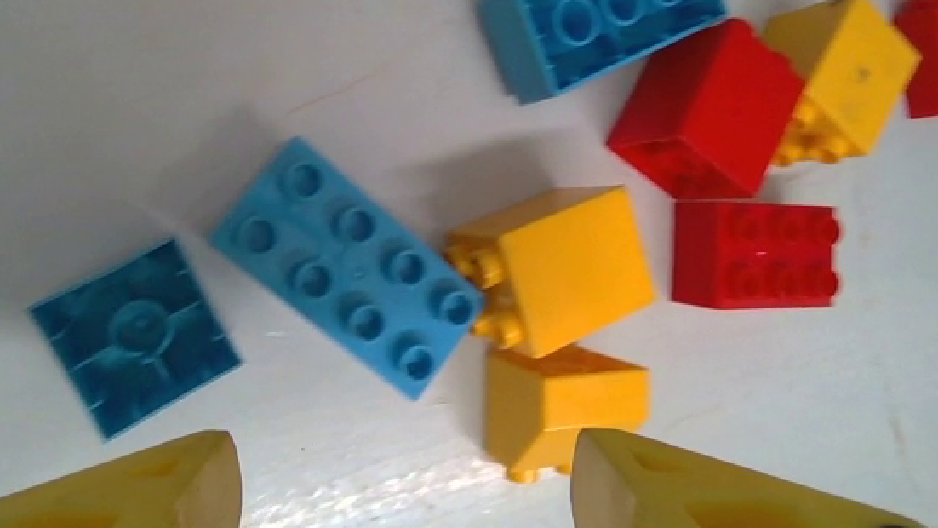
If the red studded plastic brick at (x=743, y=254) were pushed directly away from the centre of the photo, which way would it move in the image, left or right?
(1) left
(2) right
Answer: 2
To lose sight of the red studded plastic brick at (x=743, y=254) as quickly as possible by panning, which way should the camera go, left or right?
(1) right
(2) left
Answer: 2
